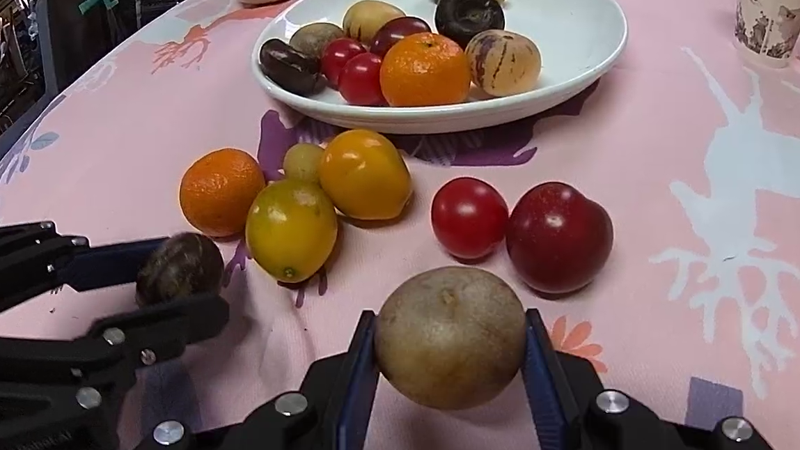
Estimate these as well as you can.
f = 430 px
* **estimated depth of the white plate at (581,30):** 0.280 metres
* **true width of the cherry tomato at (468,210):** 0.031 metres
